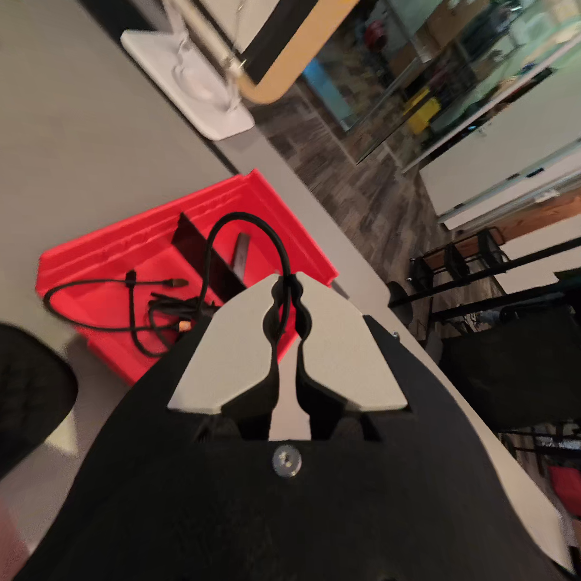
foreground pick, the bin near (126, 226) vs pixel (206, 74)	the bin near (126, 226)
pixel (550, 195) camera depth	2.05 metres
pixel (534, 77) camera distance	3.00 metres
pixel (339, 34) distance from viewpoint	4.02 metres
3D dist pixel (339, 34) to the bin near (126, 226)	5.72 metres
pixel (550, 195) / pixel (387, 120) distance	2.78 metres
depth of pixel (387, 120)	3.93 metres
